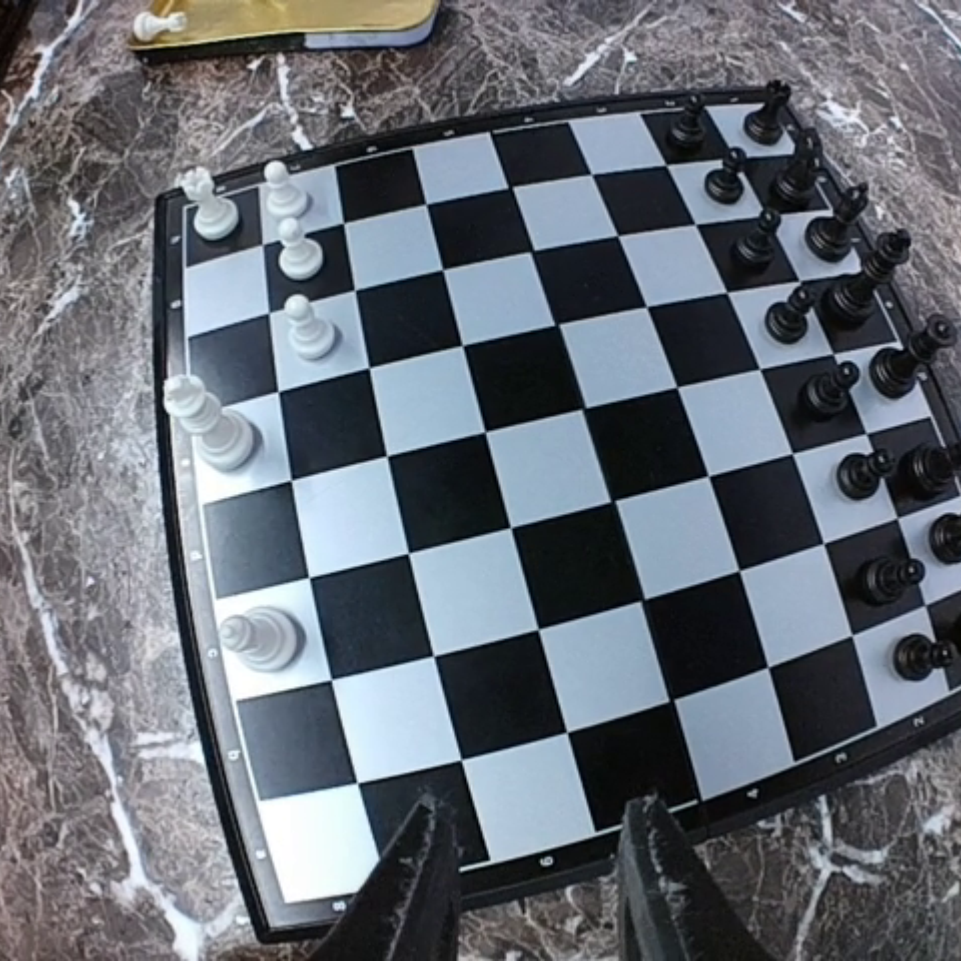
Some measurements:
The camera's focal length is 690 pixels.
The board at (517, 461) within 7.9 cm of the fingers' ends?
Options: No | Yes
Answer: No
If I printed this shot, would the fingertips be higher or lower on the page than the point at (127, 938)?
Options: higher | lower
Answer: higher
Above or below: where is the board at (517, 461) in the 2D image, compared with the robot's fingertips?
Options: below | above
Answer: above
